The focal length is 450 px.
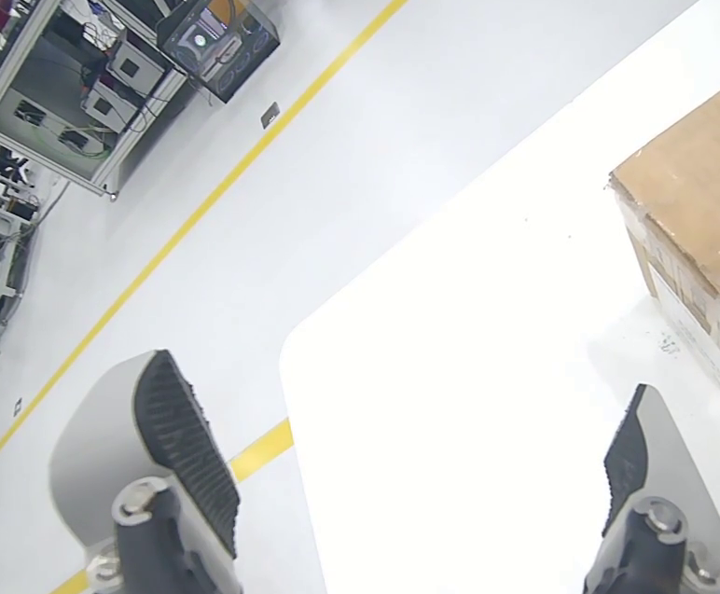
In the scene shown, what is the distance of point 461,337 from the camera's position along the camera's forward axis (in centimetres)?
45.1

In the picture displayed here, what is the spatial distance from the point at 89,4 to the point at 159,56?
2.581 feet

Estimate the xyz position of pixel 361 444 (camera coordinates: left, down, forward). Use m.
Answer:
(-0.001, 0.160, 0.476)

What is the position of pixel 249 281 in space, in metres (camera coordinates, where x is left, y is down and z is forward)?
(0.450, -0.060, 1.921)

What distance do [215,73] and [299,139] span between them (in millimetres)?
928

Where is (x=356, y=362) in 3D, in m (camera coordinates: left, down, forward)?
(0.004, 0.077, 0.527)

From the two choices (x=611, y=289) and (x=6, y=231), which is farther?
(x=6, y=231)

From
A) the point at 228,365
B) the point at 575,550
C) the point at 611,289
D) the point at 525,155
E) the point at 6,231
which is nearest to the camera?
the point at 575,550

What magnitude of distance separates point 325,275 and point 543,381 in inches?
50.66

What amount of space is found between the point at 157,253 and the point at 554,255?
2553mm

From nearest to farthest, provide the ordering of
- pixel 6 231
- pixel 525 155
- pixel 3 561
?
pixel 525 155
pixel 3 561
pixel 6 231

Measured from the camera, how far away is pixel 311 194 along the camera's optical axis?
74.06 inches

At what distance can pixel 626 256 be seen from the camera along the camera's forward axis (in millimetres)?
379

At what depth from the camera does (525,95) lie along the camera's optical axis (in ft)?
4.52

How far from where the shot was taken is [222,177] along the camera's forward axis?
95.75 inches

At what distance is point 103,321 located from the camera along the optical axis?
8.987ft

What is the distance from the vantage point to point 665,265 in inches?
9.17

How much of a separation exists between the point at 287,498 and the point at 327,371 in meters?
0.96

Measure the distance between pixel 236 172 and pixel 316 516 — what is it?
84.32 inches

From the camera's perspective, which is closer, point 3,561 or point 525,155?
point 525,155

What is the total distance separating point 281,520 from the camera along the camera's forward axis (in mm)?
1309

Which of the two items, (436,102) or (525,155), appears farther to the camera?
(436,102)

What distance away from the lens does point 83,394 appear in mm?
2572
